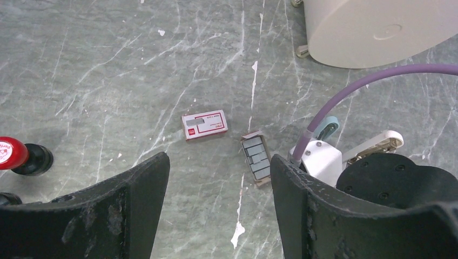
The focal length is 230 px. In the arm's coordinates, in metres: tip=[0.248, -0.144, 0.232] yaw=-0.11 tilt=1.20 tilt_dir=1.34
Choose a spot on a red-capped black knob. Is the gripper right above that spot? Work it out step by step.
Red-capped black knob: at (27, 158)
Spot straight below the gripper: (180, 183)
Gap right in the picture ≈ -0.185 m
Gap up in the picture ≈ 0.019 m
Picture right, in the arm's axes = (cos(yaw), sin(yaw)) = (cos(-0.11), sin(-0.11)) = (0.994, -0.110)
Picture up, in the arm's axes = (-sin(yaw), cos(yaw)) = (0.110, 0.994)
Move = gap right × picture right + gap up × picture up = -0.185 × (0.994, -0.110) + 0.019 × (0.110, 0.994) = (-0.182, 0.039) m
Goal = tip + move = (0.248, -0.144) + (-0.182, 0.039) = (0.066, -0.105) m
Length of the move = √((-0.182)² + 0.039²) = 0.186 m
Lined up (within 0.02 m)? 0.186 ≥ 0.02, so no
